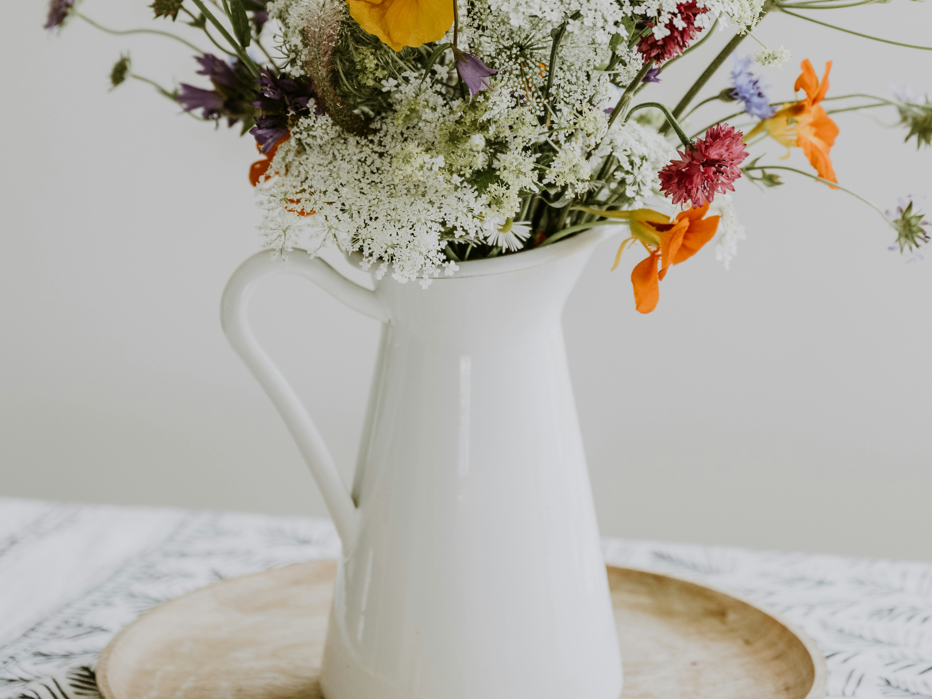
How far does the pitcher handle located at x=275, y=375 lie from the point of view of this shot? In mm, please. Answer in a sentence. The pitcher handle located at x=275, y=375 appears at a camera distance of 939 millimetres.
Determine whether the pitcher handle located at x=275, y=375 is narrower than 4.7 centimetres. No
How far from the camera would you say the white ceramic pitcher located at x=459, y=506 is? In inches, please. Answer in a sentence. Relative to the camera, the white ceramic pitcher located at x=459, y=506 sits at a depth of 35.8 inches.
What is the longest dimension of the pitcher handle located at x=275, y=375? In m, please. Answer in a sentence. At its longest, the pitcher handle located at x=275, y=375 measures roughly 0.141 metres.
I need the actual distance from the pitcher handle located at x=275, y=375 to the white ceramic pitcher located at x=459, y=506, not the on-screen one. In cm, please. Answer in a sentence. Between the pitcher handle located at x=275, y=375 and the white ceramic pitcher located at x=459, y=506, the distance is 10.7 centimetres.
